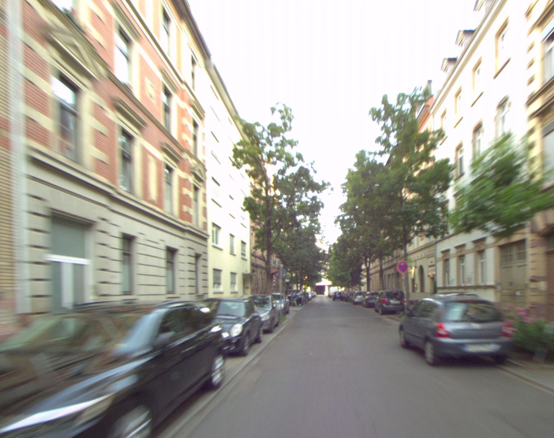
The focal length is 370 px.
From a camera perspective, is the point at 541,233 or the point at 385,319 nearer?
the point at 541,233

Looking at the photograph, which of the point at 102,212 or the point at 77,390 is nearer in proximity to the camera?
the point at 77,390

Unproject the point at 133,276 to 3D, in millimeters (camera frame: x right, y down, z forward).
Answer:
(-4962, 2132, 13612)

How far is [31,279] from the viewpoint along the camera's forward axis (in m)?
8.78

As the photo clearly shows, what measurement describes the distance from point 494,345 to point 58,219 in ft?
33.9

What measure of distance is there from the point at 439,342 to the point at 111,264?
9796 millimetres

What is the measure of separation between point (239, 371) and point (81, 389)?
16.4ft

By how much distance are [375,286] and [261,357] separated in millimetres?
48629

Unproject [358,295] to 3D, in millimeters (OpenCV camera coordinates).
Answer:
(9294, 8588, 40035)

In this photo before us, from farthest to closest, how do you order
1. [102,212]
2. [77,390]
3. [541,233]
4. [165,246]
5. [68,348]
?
[165,246] > [541,233] > [102,212] > [68,348] > [77,390]

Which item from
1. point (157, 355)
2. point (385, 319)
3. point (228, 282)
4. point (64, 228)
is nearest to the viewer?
point (157, 355)

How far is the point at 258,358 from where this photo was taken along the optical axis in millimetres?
9386

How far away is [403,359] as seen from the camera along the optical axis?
324 inches

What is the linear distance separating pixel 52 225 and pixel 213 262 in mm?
13293

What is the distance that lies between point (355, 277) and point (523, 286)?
119 feet

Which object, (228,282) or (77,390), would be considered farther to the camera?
(228,282)

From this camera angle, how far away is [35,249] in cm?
901

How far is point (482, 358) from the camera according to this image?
241 inches

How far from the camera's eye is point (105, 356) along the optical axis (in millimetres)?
4655

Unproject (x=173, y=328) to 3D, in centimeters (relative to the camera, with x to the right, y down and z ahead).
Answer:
(-134, 145, 487)

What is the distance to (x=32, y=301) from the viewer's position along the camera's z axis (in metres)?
8.69

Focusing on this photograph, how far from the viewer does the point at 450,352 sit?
6.24 metres

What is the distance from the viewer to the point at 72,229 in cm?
1074
